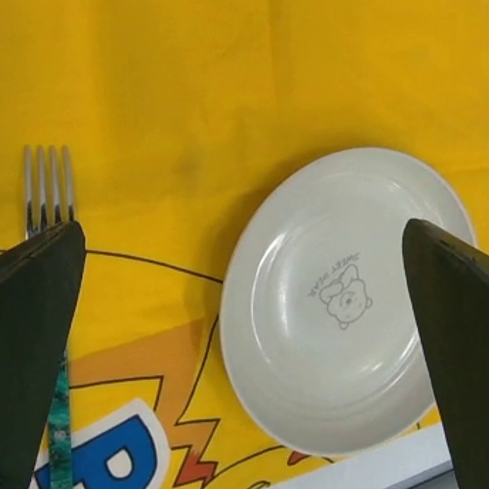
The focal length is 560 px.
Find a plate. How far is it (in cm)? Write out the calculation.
Position in the image: (320, 340)
Opposite edges: (300, 451), (380, 148)
Apparent span = √((380 − 300)² + (451 − 148)²) = 313 px
Real span ≈ 19.7 cm
Distance = focal length × real span / apparent span = 560 × 19.7 / 313 = 35.2 cm
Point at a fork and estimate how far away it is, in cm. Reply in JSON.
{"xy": [64, 458], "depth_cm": 30.5}
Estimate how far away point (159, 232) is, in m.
0.321
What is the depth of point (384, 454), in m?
0.405
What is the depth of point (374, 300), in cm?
38.2
